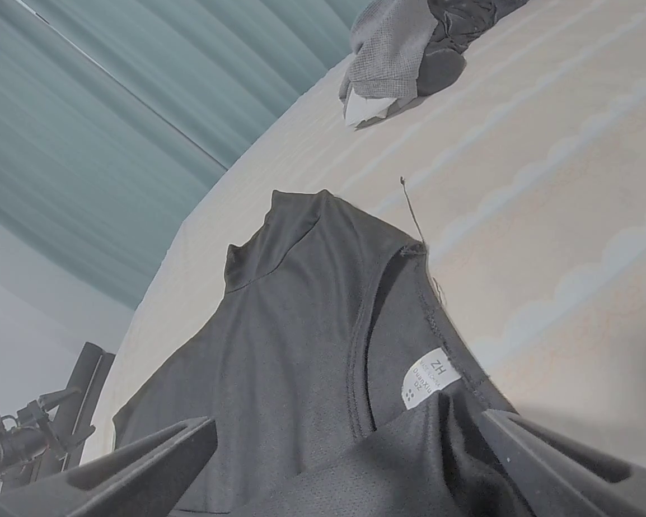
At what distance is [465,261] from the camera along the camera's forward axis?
0.503ft

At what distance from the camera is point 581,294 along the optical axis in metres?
0.097

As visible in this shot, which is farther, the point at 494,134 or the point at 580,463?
the point at 494,134

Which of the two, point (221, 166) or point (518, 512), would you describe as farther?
point (221, 166)

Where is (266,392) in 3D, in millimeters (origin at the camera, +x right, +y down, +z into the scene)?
(-44, 101, 206)

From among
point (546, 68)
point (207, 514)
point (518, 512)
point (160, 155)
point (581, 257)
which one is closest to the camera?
point (518, 512)

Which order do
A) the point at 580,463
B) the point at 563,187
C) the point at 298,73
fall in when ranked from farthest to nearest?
the point at 298,73, the point at 563,187, the point at 580,463

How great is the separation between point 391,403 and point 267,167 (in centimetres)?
64.5

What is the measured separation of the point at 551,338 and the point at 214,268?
49.1 cm

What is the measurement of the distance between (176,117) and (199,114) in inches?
5.32

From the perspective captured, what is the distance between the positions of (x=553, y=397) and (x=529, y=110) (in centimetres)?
20.5

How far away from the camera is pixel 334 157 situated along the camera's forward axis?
391mm

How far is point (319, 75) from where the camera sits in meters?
1.343

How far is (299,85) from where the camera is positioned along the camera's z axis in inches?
53.89

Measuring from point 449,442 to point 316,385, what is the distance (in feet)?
0.327

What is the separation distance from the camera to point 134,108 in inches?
53.05

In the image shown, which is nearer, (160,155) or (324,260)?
(324,260)

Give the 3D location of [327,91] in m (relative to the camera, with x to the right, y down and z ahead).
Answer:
(0.009, -0.487, 0.783)

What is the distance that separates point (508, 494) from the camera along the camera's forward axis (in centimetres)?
7.0

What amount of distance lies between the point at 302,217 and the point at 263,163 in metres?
0.509

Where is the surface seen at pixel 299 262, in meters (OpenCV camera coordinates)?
(-0.023, 0.004, 0.279)

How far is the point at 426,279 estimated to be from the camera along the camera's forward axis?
16.4 cm

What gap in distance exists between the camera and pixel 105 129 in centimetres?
138.9
